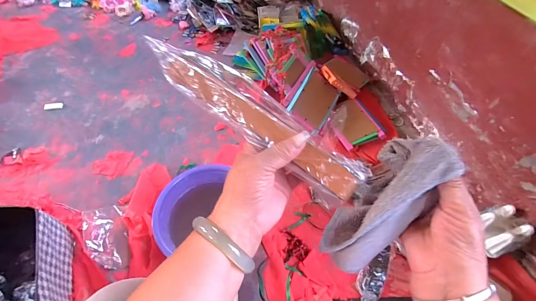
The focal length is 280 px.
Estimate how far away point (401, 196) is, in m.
0.263
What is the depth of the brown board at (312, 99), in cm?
108.0
